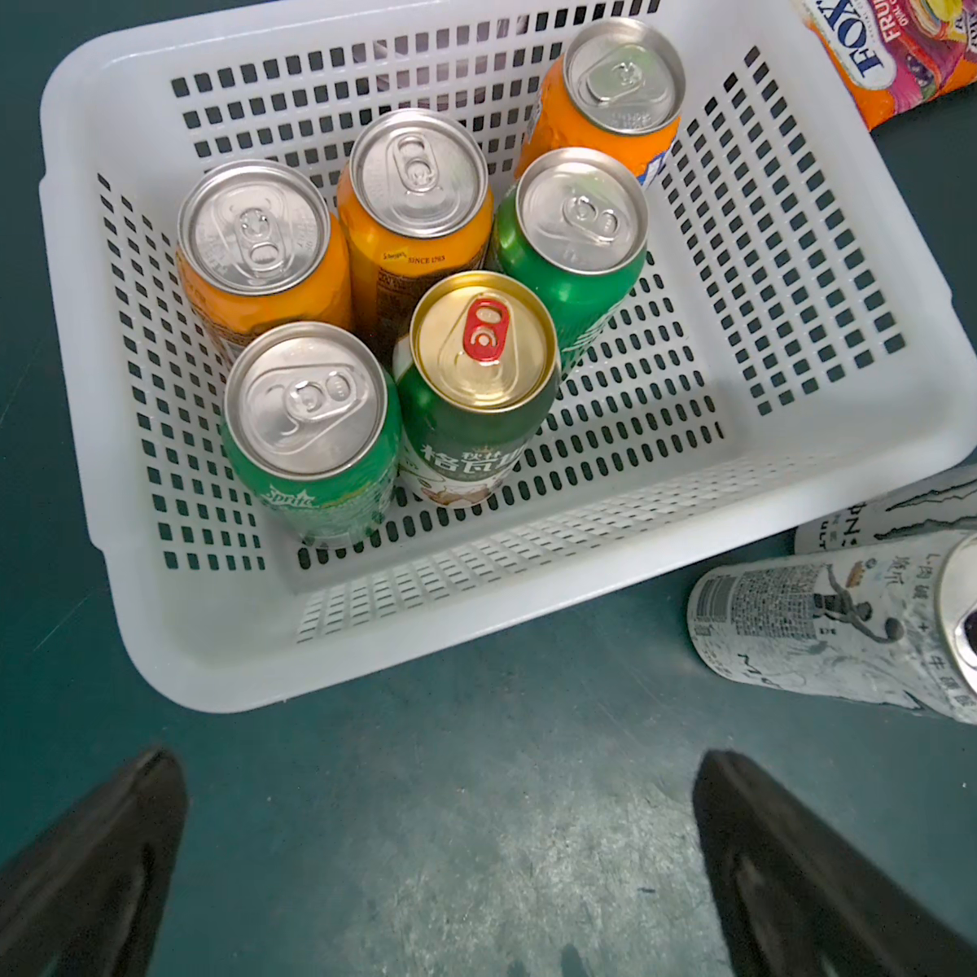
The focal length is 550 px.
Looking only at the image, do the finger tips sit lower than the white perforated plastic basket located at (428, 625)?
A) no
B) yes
B)
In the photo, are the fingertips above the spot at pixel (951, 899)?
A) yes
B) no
A)
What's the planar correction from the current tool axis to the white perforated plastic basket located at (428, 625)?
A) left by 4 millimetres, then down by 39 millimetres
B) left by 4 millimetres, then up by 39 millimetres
A)
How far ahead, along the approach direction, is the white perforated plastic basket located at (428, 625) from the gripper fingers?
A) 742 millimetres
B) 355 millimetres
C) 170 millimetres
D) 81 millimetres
D)
